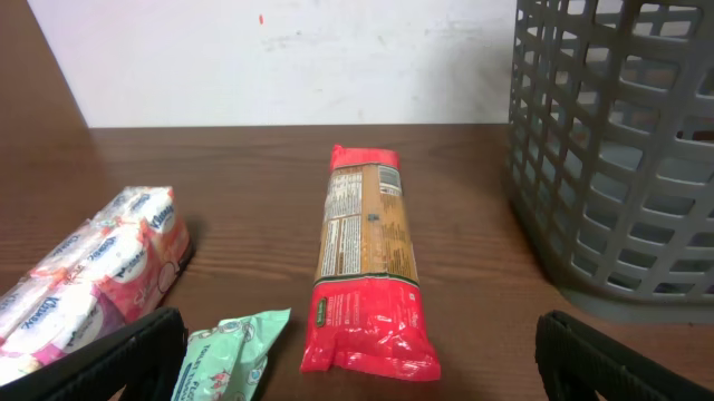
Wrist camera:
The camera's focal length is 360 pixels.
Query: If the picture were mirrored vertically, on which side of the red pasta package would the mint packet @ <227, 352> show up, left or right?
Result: Left
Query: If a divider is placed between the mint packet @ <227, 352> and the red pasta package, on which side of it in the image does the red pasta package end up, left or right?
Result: Right
